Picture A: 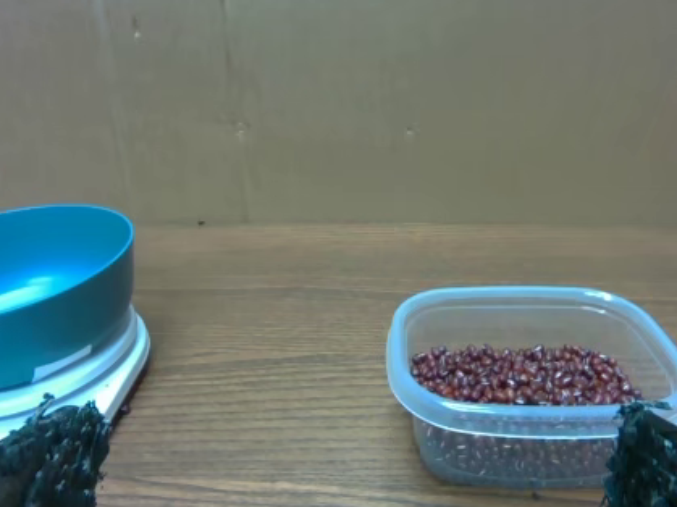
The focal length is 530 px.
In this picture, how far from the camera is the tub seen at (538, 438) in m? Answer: Around 0.244 m
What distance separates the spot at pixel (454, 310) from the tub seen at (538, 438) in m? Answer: Around 0.113 m
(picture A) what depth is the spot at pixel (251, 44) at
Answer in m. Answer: Around 0.553 m
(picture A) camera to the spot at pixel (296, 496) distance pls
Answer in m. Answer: Around 0.299 m
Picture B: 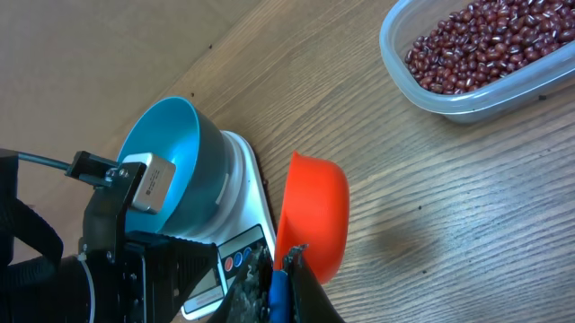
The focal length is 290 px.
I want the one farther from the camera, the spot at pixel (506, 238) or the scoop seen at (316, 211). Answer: The spot at pixel (506, 238)
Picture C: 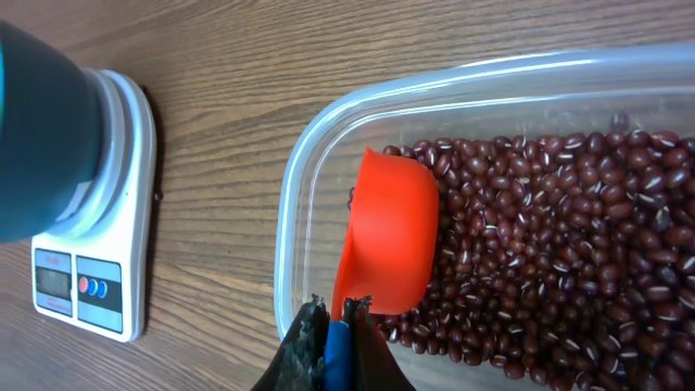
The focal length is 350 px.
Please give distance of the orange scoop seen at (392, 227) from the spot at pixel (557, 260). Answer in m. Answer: Around 0.071 m
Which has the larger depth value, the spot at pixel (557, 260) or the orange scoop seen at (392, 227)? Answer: The spot at pixel (557, 260)
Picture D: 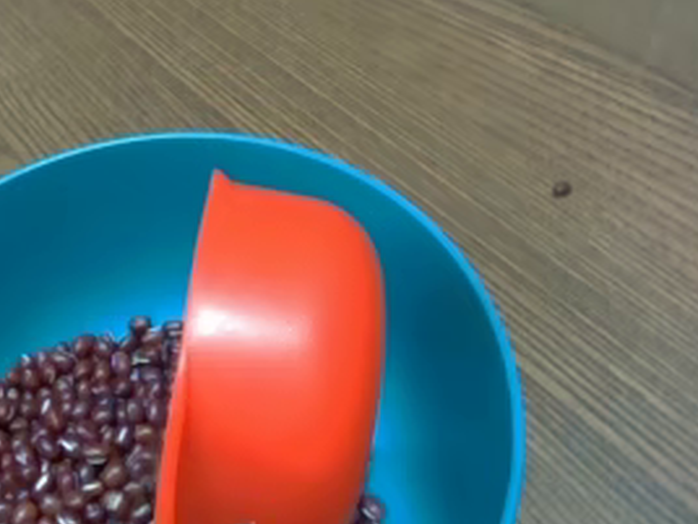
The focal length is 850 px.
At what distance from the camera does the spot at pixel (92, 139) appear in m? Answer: Around 0.391 m
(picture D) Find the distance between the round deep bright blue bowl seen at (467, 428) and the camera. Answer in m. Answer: Around 0.204 m
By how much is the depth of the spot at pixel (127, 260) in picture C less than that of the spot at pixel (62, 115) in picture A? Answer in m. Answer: 0.344 m
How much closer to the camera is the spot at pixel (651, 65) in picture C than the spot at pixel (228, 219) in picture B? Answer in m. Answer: 0.250 m
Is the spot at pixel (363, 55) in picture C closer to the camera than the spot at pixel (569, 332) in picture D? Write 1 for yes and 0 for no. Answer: 1
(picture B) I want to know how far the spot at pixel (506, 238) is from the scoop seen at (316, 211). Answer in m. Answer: Around 0.174 m
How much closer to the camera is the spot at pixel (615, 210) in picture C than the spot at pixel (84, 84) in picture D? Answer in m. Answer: 0.298 m
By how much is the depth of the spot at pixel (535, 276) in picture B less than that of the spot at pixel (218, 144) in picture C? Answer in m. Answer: 0.067 m
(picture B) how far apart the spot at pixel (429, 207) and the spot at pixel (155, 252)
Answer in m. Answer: Around 0.214 m
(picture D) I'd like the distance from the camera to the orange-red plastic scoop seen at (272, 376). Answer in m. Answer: Around 0.114 m
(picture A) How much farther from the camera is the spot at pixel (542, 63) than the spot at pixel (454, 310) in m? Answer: Around 0.185 m
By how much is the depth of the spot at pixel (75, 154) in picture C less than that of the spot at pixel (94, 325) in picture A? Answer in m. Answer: 0.106 m
